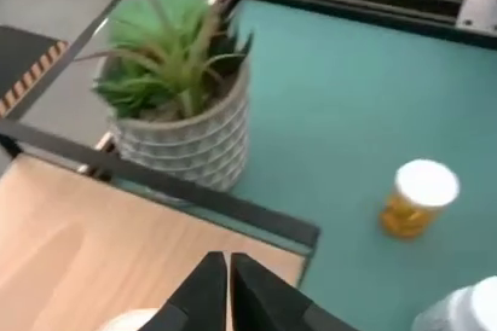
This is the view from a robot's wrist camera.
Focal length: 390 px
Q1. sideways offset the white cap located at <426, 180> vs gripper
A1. 17 centimeters to the right

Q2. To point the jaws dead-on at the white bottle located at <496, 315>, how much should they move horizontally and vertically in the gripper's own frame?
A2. 17 centimeters to the right, 8 centimeters down

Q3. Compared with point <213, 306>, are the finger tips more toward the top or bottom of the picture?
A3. top

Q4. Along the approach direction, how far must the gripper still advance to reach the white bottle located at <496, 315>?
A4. 9 centimeters

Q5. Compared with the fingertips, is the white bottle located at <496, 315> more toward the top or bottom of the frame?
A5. bottom

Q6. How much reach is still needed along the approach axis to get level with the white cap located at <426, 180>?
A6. 20 centimeters

